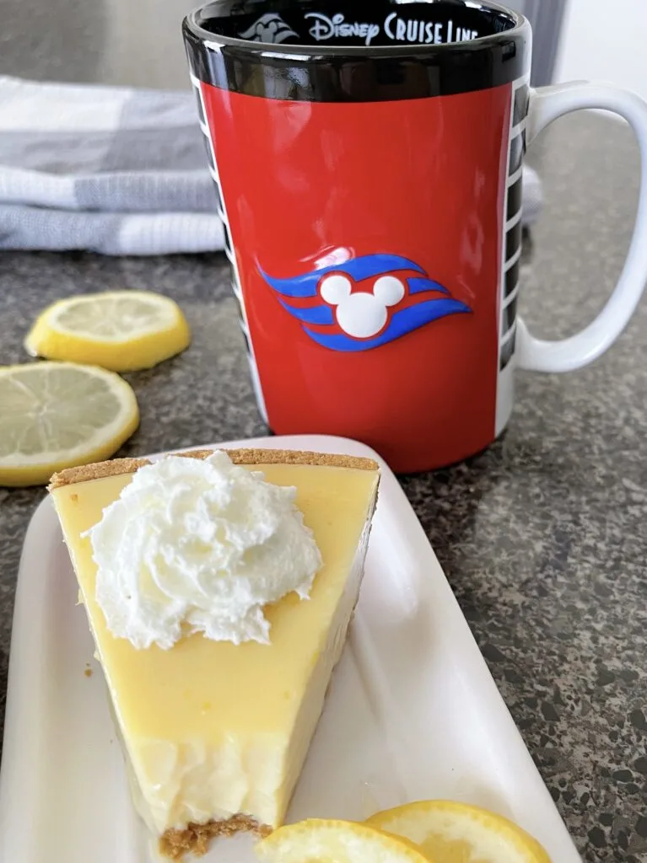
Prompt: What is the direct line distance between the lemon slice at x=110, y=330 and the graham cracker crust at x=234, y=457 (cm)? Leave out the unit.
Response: 10.8

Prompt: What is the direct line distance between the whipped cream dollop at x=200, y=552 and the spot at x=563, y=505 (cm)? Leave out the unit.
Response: 11.8

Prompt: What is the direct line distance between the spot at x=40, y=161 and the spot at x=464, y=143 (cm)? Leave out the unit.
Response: 25.3

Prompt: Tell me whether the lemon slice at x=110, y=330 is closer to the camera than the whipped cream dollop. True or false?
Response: false

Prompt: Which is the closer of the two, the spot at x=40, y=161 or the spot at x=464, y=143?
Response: spot at x=464, y=143

